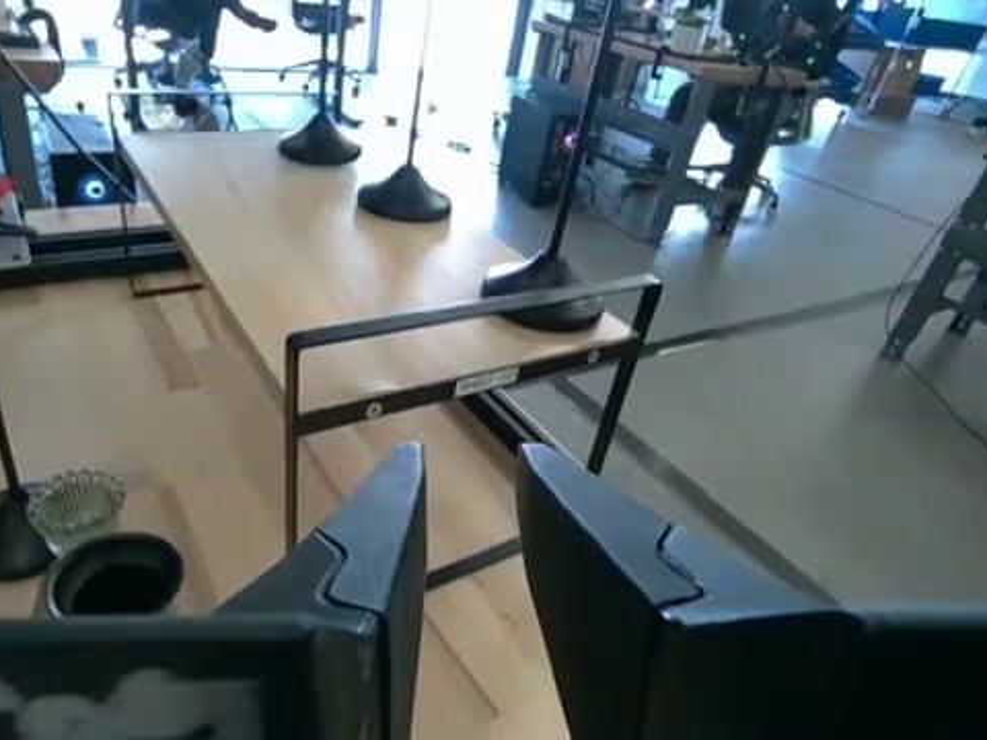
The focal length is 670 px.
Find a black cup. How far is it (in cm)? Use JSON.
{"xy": [116, 576], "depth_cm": 17.7}
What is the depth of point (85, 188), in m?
2.016
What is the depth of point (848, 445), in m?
2.067
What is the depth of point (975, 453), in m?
2.101
